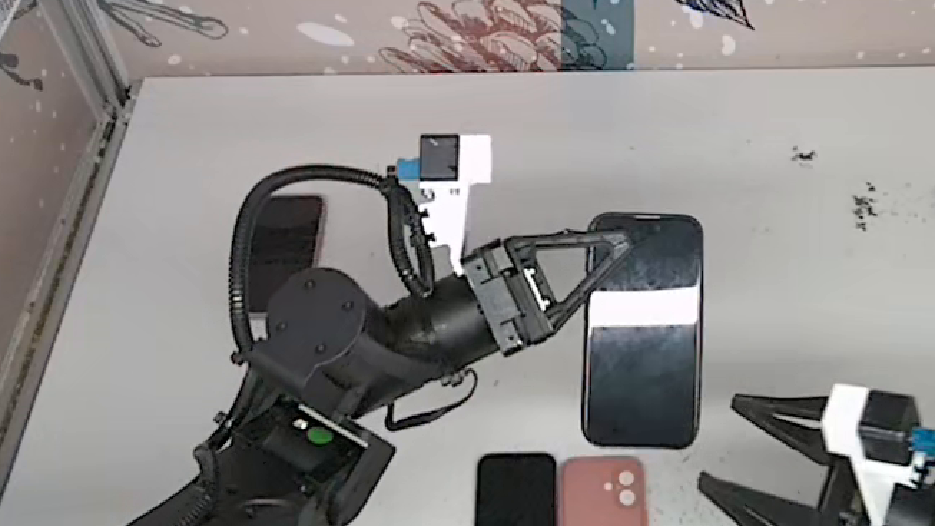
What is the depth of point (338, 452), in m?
0.617
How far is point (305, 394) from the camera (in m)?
0.565
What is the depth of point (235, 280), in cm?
56.8
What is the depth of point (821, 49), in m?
1.269
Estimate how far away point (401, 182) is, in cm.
67.2
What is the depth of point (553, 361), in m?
0.660
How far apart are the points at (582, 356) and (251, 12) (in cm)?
74.0
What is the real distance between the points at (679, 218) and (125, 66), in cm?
87.0
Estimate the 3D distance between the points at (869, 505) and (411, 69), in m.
0.837
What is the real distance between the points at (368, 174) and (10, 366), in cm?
61.4
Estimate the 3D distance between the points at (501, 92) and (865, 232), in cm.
46.7
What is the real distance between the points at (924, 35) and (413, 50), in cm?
61.5
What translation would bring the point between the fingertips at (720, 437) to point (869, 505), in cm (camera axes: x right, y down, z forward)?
7.6, 2.1, -7.2
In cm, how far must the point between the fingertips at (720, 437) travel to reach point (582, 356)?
10.9
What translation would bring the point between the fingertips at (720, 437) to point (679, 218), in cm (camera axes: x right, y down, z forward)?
-2.8, -14.3, -0.6
